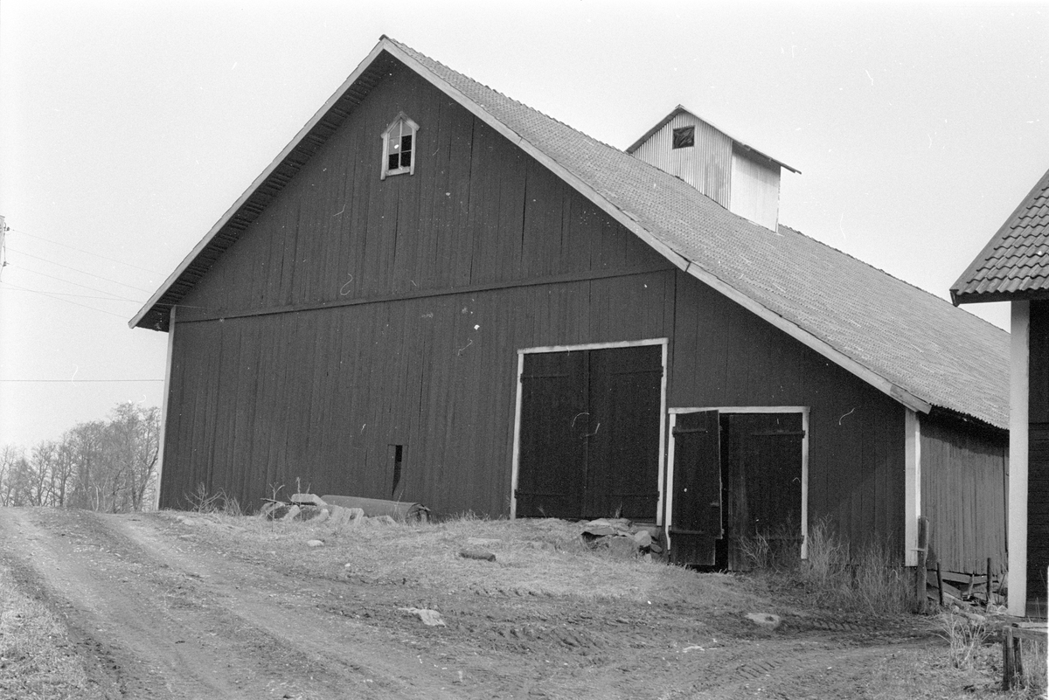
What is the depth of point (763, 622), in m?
11.88
